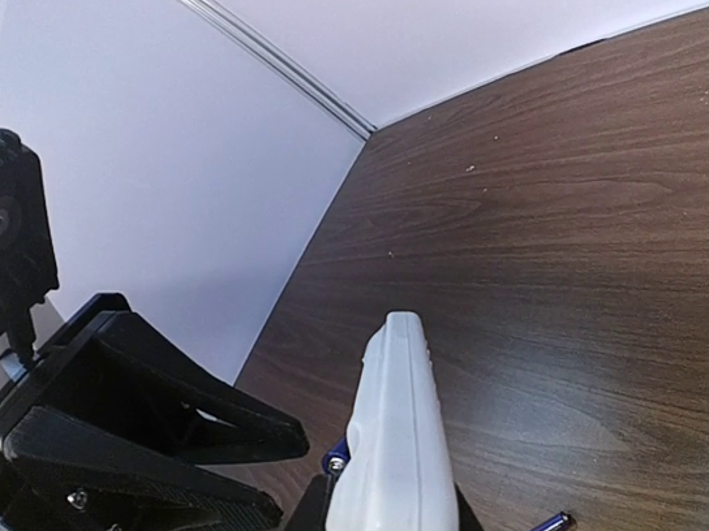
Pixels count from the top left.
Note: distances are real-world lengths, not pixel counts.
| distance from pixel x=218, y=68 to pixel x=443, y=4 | 44.6 cm |
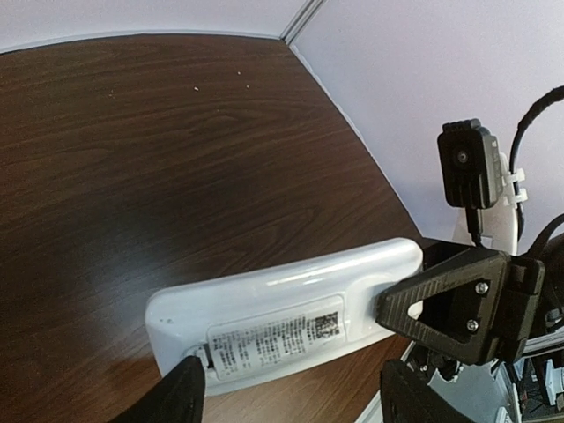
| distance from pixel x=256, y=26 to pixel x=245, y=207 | 50.0 cm |
